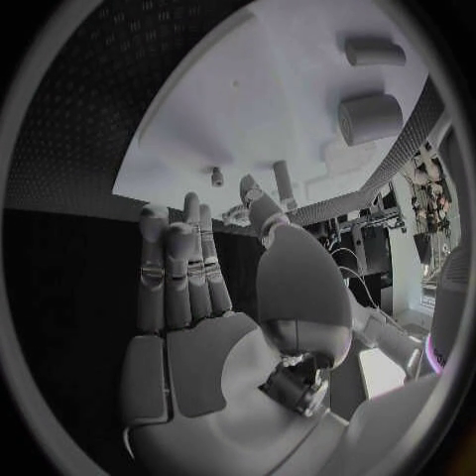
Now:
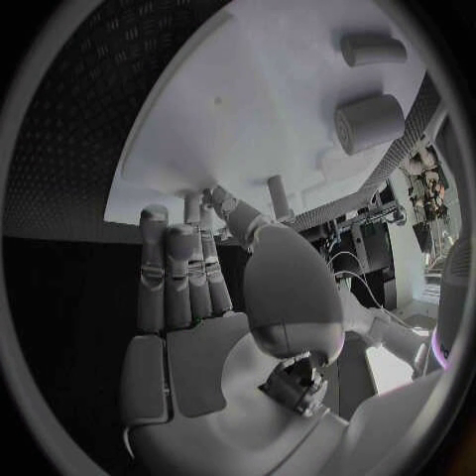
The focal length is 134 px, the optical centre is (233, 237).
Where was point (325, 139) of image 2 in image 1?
[329, 131]
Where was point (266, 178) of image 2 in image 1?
[272, 163]
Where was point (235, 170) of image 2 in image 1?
[244, 151]
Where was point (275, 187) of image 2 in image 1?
[280, 174]
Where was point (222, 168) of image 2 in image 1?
[233, 148]
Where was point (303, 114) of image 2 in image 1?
[309, 106]
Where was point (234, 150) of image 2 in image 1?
[245, 132]
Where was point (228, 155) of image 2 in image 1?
[239, 136]
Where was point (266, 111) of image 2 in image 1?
[276, 99]
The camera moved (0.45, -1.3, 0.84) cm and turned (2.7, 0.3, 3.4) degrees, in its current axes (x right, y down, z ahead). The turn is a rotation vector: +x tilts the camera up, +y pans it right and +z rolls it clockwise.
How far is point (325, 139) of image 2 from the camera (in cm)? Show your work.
In image 1: (329, 131)
Lens distortion: too large to triangulate
Depth by eye ≈ 10.3 cm
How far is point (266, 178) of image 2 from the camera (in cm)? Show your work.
In image 1: (272, 163)
Lens distortion: too large to triangulate
Depth by eye ≈ 14.5 cm
